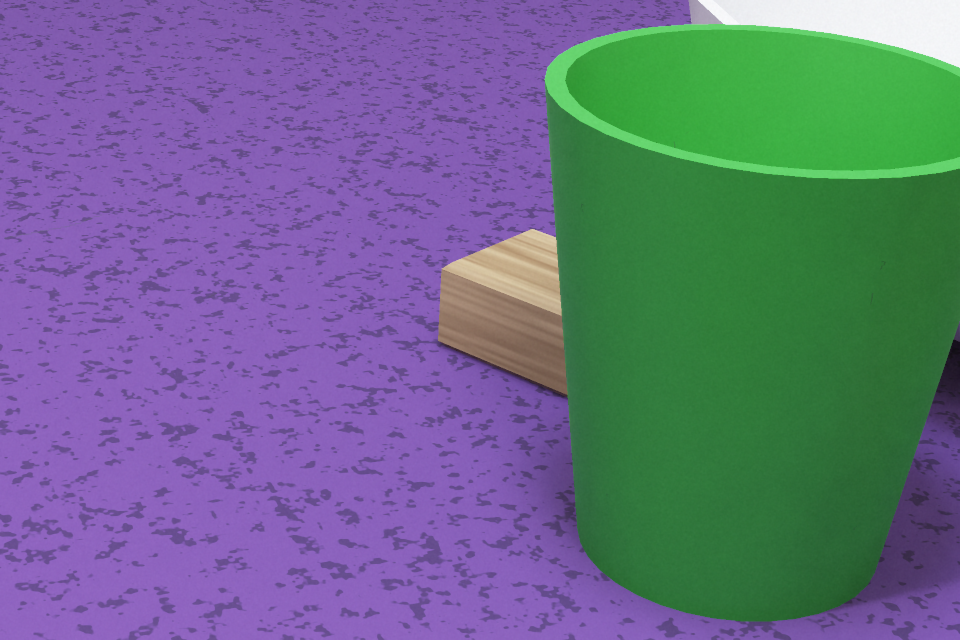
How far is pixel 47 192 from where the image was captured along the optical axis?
43.5 cm

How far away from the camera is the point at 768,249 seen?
0.850 ft

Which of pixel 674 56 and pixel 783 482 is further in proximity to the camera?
pixel 674 56

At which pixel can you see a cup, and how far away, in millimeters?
(750,303), 264 millimeters

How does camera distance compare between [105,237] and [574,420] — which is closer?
[574,420]

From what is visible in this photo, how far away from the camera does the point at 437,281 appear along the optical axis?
1.319 ft

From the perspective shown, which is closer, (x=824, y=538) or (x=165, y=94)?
(x=824, y=538)

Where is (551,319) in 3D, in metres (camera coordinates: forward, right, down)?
(0.353, 0.013, 0.000)

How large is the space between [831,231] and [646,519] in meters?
0.057

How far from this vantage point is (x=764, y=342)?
0.876 ft

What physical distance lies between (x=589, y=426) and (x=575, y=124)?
0.049m

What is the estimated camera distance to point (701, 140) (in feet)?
1.039

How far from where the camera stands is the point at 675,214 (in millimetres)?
261

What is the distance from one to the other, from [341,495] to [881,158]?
4.06 inches

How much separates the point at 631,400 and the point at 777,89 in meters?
0.065

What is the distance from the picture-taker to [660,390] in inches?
10.91

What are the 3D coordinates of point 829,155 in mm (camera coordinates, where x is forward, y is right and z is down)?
(315, 56, -27)

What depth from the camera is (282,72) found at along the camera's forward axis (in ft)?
1.709
